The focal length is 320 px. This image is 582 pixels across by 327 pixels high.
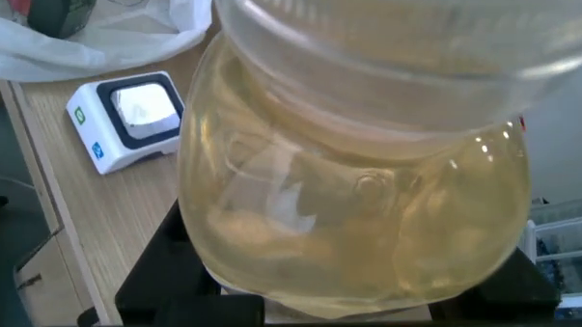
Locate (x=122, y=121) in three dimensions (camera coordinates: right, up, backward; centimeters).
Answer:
(-20.0, 5.0, -36.5)

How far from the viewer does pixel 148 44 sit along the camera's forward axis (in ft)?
1.469

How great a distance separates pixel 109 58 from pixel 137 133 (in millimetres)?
114

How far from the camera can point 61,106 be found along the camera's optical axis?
373mm

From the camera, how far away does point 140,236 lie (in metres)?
0.394

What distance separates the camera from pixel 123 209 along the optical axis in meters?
0.390

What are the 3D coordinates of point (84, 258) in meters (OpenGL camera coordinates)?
(-0.230, -0.106, -0.342)

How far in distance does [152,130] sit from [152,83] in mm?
67

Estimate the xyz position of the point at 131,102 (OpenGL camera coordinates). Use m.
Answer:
(-0.196, 0.075, -0.379)

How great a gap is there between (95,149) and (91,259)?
0.414ft

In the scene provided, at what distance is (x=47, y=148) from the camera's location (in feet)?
1.147

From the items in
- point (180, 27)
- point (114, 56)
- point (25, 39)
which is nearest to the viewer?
point (25, 39)

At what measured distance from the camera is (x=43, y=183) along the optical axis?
337 mm

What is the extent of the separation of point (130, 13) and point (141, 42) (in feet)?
0.289

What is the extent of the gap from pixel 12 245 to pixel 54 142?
0.672m

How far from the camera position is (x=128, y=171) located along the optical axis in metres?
0.410

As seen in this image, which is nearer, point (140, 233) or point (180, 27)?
point (140, 233)

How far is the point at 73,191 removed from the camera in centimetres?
35.5

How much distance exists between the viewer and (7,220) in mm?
803

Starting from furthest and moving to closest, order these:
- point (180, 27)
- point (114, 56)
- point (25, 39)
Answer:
point (180, 27) > point (114, 56) > point (25, 39)

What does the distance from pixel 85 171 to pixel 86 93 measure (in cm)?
9.4

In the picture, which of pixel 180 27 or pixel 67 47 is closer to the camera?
pixel 67 47
